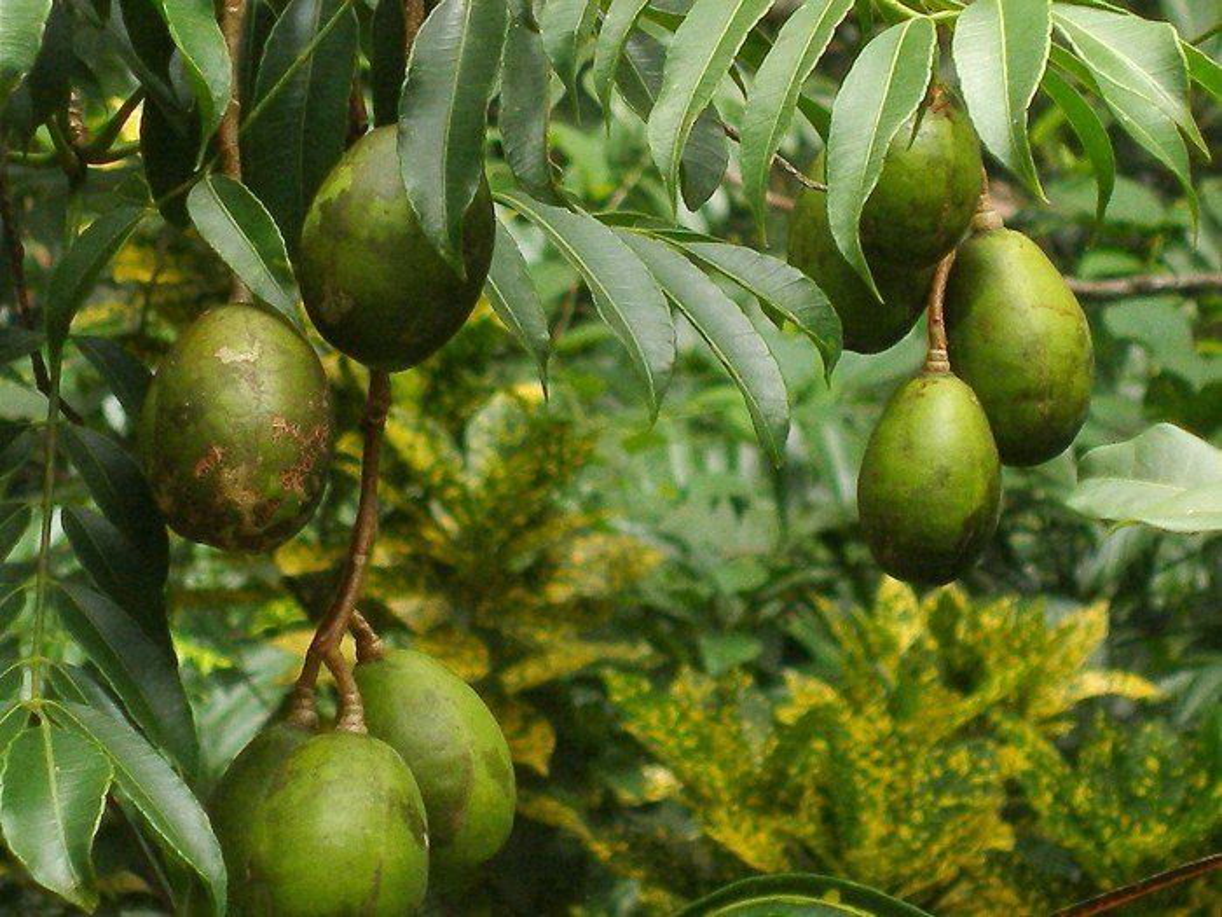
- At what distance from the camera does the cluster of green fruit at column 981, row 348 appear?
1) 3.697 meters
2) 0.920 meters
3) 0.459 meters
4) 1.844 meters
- 2) 0.920 meters
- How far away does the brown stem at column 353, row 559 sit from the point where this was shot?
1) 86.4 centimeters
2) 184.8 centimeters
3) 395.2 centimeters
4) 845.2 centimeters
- 1) 86.4 centimeters
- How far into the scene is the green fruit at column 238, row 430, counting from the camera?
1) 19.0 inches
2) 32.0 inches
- 2) 32.0 inches
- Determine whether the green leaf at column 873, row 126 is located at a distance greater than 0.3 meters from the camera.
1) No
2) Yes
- 2) Yes
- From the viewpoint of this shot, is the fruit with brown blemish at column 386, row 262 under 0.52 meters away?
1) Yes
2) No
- 2) No
